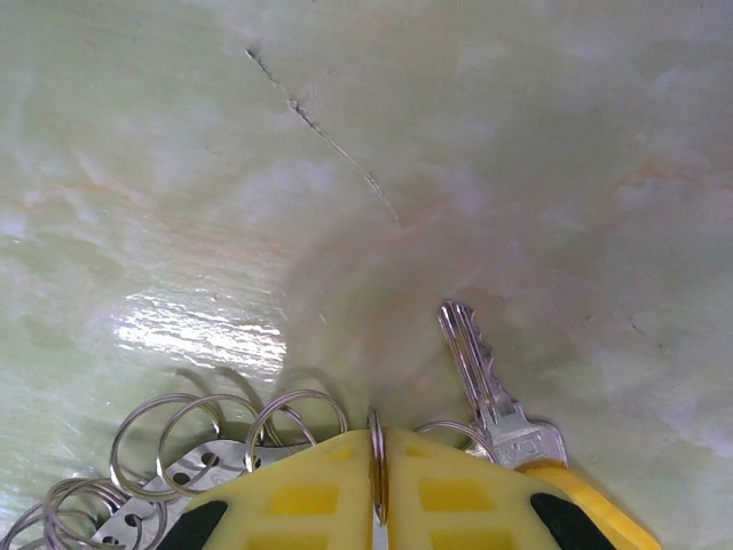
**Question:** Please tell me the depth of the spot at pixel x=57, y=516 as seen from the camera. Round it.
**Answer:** 0.11 m, roughly.

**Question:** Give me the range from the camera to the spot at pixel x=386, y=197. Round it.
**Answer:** The camera is 0.09 m from the spot at pixel x=386, y=197.

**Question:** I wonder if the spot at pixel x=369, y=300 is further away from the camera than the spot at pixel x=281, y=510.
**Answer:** Yes.

